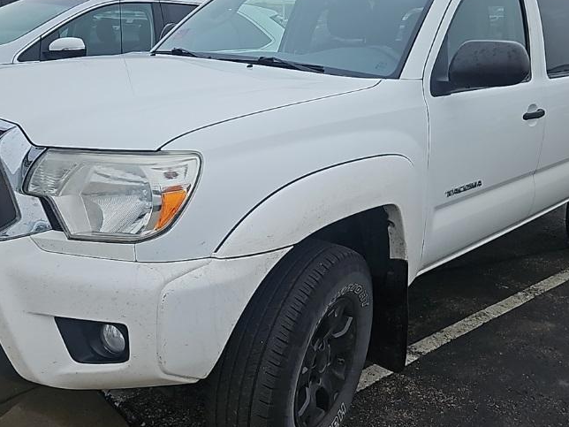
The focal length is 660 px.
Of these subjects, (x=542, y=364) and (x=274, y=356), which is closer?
(x=274, y=356)

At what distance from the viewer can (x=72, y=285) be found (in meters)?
1.85

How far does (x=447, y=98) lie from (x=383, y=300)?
89cm

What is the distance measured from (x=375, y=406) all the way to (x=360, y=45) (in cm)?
159

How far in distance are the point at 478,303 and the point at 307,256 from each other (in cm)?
214

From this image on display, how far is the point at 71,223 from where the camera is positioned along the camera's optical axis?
6.18ft

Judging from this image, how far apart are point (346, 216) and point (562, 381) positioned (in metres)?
1.64

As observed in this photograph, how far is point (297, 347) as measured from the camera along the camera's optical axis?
210 centimetres

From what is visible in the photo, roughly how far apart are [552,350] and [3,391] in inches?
105

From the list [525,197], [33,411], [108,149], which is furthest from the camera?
[525,197]

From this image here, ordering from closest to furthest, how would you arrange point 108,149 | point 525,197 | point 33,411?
point 108,149
point 33,411
point 525,197

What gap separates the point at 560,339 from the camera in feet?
11.7

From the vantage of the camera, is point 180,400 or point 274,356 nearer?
point 274,356

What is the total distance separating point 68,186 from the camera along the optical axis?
1.90 m

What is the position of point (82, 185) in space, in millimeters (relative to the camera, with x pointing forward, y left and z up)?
(1894, 578, 82)

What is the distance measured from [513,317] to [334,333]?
1785 millimetres

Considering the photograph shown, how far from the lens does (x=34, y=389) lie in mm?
2964

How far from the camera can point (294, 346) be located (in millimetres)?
2094

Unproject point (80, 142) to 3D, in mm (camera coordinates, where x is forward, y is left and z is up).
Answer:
(1890, 584, 203)

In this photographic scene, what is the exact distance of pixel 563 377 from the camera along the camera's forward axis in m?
3.19

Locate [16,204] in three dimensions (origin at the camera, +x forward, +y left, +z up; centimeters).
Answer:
(192, 78, 3)

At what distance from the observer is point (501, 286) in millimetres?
4247
